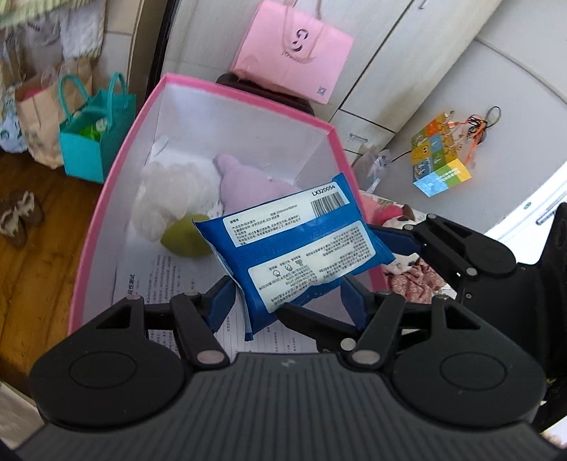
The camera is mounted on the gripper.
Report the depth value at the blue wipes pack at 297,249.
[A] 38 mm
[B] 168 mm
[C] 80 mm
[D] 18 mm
[B] 168 mm
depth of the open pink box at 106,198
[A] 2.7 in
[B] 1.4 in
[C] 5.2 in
[C] 5.2 in
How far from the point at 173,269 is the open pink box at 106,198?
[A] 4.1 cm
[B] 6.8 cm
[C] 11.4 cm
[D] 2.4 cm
[C] 11.4 cm
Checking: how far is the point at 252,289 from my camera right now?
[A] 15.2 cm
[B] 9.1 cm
[A] 15.2 cm
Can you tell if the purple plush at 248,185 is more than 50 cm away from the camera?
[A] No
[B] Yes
[A] No
